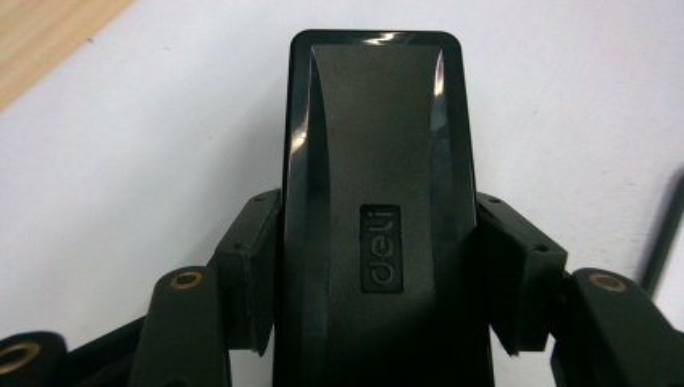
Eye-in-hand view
Question: Which is the more faraway one, the black block eraser at pixel <379, 162> or the point at <610, 242>?
Answer: The point at <610, 242>.

Question: I need to know which is nearer the camera, the point at <89, 323> or the point at <125, 52>.
Answer: The point at <89, 323>.

Question: Estimate the camera's range to the point at <655, 224>.
Answer: 13.4 cm.

Question: Give the 3D distance separating the black block eraser at pixel <379, 162> and the point at <528, 305>.
Answer: 4.1 cm.

Question: Depth of the point at <528, 305> from the viewer?
Answer: 6.4 cm.

